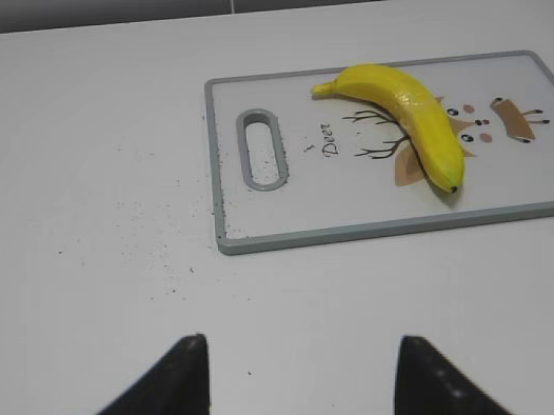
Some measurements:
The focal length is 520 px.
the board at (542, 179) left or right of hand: right
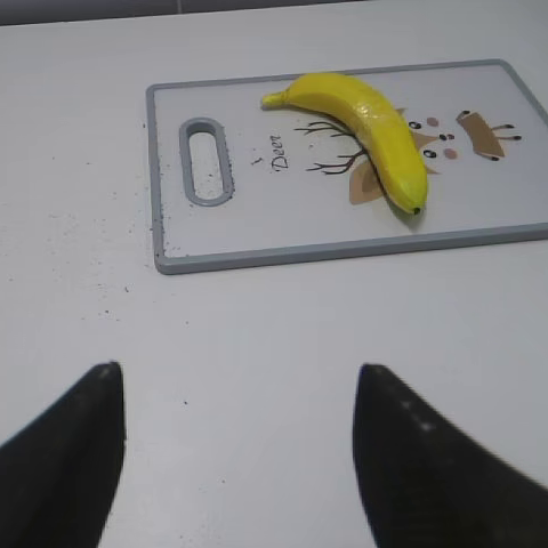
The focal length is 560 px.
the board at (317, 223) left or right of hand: right
